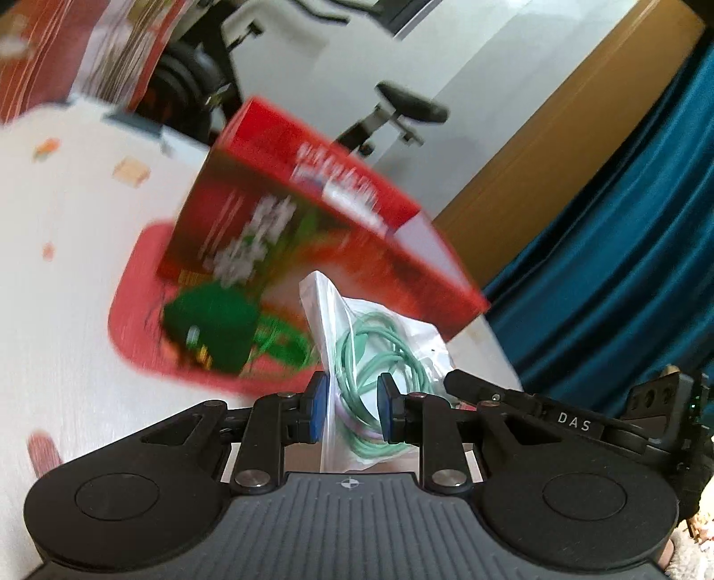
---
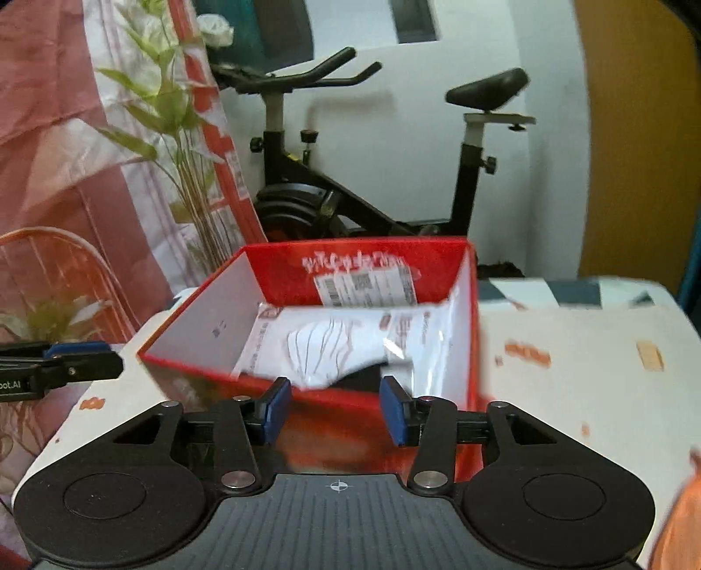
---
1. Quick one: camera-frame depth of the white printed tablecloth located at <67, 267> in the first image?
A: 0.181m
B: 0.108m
A
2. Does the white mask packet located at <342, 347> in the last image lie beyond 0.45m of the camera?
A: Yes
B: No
B
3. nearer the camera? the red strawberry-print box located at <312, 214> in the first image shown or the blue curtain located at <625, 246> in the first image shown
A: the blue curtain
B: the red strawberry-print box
B
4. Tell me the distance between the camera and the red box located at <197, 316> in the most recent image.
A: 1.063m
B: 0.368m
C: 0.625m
B
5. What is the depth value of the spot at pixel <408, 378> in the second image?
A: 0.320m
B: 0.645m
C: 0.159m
A
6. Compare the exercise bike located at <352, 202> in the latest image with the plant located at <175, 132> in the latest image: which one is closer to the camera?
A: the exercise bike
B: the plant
B
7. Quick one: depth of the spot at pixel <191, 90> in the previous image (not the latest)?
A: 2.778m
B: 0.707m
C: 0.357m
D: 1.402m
B
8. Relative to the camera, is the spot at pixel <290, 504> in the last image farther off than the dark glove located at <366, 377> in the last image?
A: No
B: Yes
A
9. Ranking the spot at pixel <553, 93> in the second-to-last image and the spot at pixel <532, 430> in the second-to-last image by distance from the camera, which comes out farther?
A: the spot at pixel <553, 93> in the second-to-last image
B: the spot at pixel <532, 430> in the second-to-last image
A
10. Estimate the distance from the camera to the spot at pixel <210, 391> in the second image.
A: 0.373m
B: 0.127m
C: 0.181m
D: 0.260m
D
